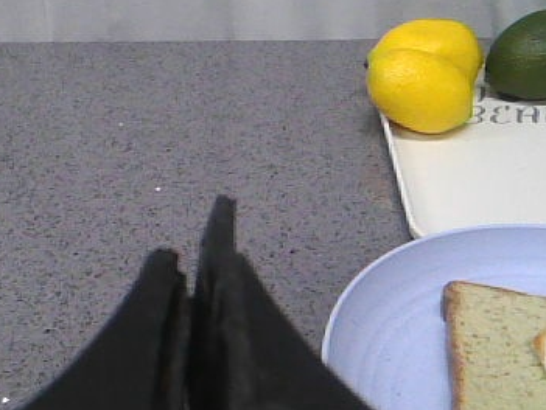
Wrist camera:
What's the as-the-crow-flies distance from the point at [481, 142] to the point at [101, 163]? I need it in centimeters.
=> 27.4 centimeters
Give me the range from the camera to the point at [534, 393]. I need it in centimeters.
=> 33.4 centimeters
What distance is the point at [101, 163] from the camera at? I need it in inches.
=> 21.2 inches
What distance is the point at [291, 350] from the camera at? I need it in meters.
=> 0.091 meters
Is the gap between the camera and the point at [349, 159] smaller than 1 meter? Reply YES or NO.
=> YES
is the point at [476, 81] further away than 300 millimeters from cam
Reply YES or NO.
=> YES
